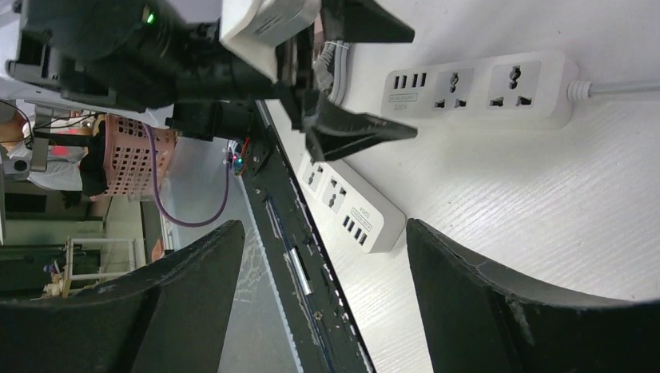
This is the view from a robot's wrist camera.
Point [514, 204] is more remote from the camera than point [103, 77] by 7.0 centimeters.
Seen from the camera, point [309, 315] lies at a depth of 44.4 centimeters.
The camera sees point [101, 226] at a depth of 469.9 centimeters.
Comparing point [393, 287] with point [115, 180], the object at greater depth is point [115, 180].
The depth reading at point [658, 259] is 20.7 centimeters.
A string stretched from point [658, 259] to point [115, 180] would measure 105.5 centimeters.
